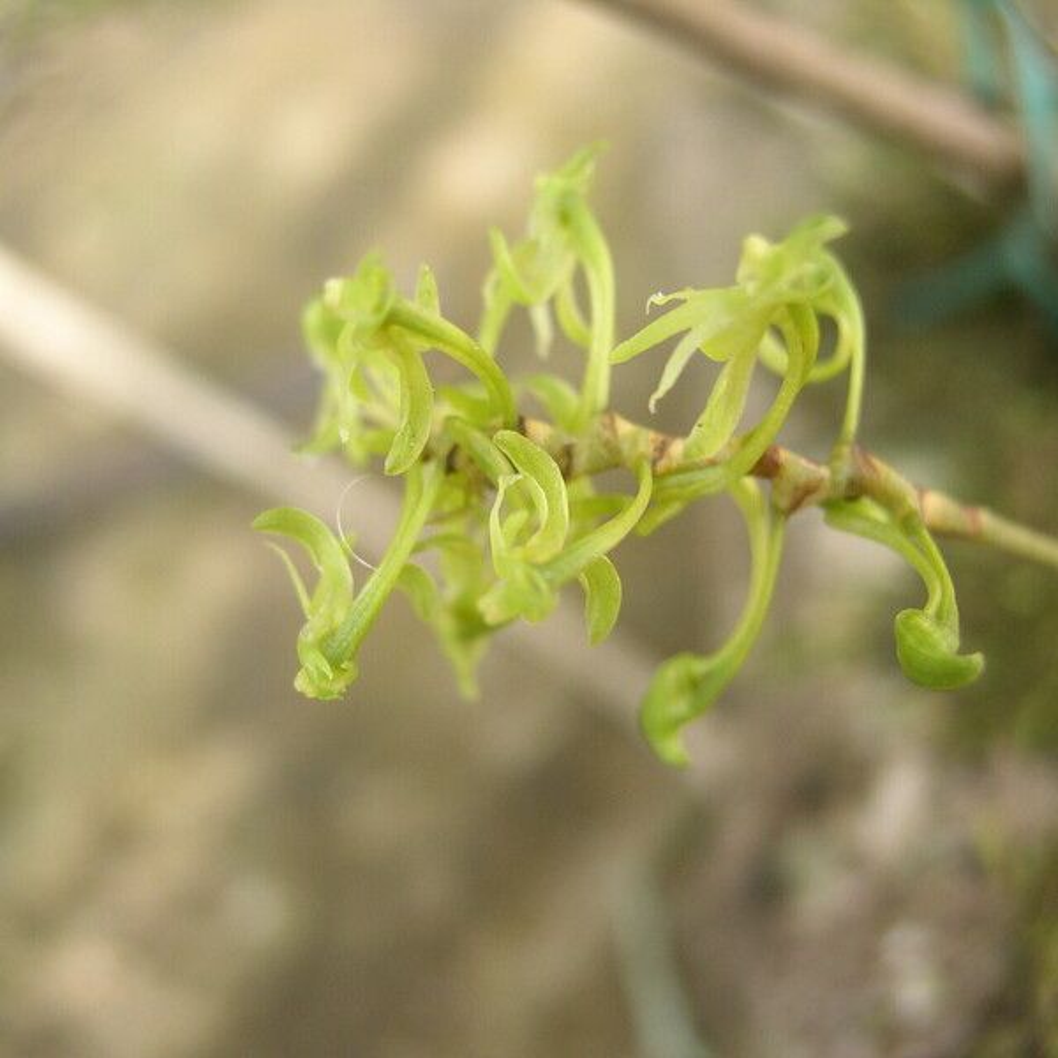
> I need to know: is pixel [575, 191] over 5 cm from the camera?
yes
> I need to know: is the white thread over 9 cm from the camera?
yes
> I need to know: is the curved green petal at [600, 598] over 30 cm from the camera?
no
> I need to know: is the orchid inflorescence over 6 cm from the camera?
yes
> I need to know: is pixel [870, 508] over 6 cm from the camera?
yes
